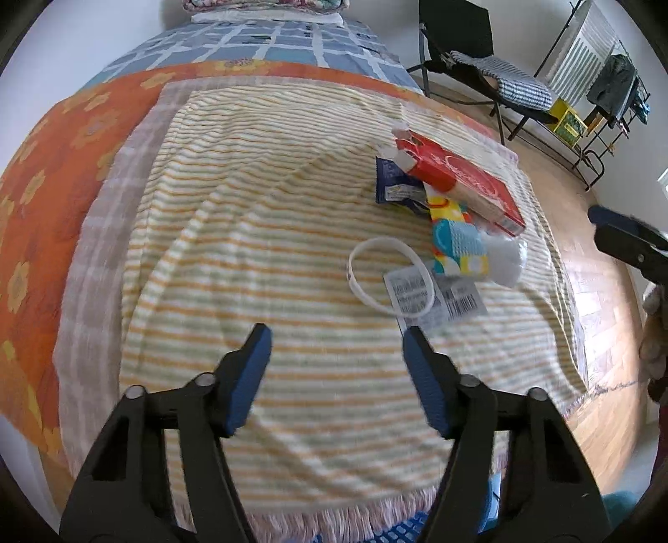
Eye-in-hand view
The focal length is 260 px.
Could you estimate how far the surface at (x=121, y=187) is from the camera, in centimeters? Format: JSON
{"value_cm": 17.7}
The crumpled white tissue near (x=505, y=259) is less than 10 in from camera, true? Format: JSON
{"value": true}
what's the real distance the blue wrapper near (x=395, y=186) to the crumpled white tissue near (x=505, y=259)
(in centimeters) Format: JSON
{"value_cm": 11.6}
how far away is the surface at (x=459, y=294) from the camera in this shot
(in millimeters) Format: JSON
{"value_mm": 194}
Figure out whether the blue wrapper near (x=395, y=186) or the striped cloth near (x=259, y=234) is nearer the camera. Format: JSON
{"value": "striped cloth"}
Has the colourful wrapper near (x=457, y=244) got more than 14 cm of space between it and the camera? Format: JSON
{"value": true}
